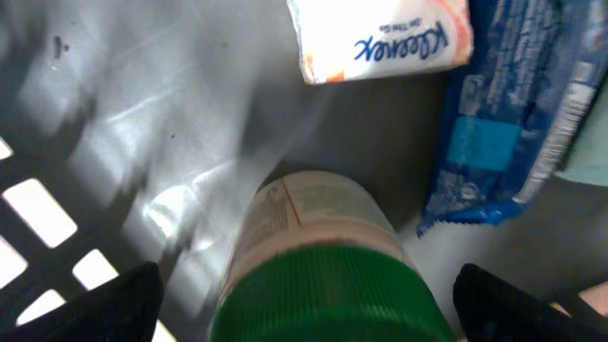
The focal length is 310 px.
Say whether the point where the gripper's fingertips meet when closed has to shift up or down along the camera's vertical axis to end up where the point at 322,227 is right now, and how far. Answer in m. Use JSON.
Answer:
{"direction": "up", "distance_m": 0.018}

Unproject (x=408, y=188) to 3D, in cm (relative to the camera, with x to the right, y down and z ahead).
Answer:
(4.7, 0.8, 14.2)

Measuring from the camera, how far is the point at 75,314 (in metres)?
0.065

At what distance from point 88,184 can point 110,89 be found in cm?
4.3

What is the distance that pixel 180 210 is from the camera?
0.139 metres

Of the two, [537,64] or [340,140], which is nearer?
[537,64]

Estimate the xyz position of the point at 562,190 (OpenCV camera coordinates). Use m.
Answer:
(0.124, 0.009, 0.147)

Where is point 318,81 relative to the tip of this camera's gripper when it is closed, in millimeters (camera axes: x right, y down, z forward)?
(5, -63, 4)

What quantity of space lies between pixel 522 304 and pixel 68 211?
0.547 ft

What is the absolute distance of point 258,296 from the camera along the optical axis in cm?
7.0

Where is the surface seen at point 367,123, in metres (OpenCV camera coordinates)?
(0.026, -0.021, 0.132)

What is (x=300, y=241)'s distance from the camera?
3.23 inches

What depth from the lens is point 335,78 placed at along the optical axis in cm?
9.8

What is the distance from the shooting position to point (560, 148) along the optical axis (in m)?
0.109

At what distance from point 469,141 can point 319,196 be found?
5.9 centimetres

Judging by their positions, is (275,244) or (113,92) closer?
(275,244)

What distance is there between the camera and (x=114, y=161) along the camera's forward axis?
5.14 inches

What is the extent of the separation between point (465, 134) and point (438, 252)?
69 mm

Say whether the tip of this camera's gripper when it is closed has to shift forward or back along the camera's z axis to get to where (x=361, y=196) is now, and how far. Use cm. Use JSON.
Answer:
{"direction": "forward", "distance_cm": 2.8}

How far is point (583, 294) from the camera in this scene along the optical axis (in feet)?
0.507

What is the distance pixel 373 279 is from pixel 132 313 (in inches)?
2.59

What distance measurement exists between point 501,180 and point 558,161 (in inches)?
1.30

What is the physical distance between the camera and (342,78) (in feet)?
0.323

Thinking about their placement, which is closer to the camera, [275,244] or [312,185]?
[275,244]

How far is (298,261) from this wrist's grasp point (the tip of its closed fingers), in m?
0.023
